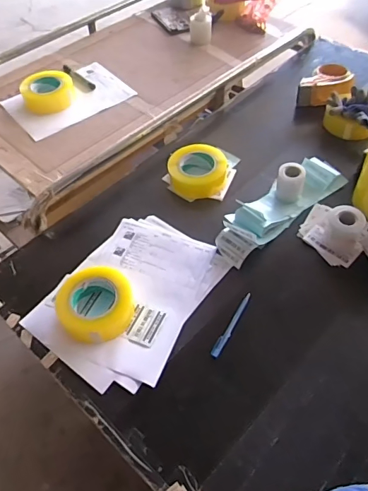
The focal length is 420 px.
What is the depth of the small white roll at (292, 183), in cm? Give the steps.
Edges: (290, 162), (290, 203)
Actual span ≈ 8.7 cm
Apparent span = 203 − 162 = 41 px
Depth = focal length × actual span ÷ apparent span = 420 × 8.7 ÷ 41 = 89.1 cm
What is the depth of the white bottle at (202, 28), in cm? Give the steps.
Edges: (204, 4), (205, 45)
Actual span ≈ 13.1 cm
Apparent span = √((205 − 204)² + (45 − 4)²) = 41 px
Depth = focal length × actual span ÷ apparent span = 420 × 13.1 ÷ 41 = 134.2 cm
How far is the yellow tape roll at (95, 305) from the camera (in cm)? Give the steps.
Edges: (54, 304), (135, 304)
Actual span ≈ 14.2 cm
Apparent span = 135 − 54 = 81 px
Depth = focal length × actual span ÷ apparent span = 420 × 14.2 ÷ 81 = 73.6 cm
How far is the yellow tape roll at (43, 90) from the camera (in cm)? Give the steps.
Edges: (19, 92), (74, 92)
Actual span ≈ 14.6 cm
Apparent span = 74 − 19 = 55 px
Depth = focal length × actual span ÷ apparent span = 420 × 14.6 ÷ 55 = 111.5 cm
